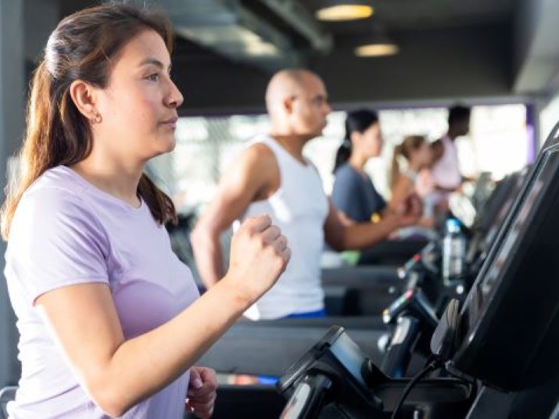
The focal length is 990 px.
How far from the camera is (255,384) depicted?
202 centimetres

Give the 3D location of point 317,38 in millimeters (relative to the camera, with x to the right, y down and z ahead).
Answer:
(380, -1729, 9994)

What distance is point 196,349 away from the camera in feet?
3.71

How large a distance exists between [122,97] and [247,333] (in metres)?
1.45

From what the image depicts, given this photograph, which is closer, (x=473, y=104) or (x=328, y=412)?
(x=328, y=412)

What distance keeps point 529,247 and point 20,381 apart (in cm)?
73

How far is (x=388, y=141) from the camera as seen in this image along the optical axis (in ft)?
39.2

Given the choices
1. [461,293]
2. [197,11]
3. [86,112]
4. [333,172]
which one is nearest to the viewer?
[86,112]

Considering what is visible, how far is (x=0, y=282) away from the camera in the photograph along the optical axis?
2.89m

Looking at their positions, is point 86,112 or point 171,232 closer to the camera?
point 86,112

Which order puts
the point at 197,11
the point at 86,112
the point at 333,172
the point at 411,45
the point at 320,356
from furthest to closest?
the point at 411,45 → the point at 197,11 → the point at 333,172 → the point at 86,112 → the point at 320,356

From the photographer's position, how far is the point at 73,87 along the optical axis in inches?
52.5

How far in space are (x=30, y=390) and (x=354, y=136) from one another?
4080mm

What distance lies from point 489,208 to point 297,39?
22.1 feet

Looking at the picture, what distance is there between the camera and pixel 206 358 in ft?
8.78

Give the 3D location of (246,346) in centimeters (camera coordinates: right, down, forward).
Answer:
(-9, 37, 264)

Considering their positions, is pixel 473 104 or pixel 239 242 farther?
pixel 473 104

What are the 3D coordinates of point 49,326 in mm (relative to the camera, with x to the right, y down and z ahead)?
(-273, 139, 1170)

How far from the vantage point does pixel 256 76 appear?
38.2 feet

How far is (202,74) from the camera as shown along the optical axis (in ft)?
38.6

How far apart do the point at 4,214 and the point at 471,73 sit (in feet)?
32.6

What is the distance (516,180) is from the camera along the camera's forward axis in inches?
125

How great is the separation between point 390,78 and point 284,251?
1033cm
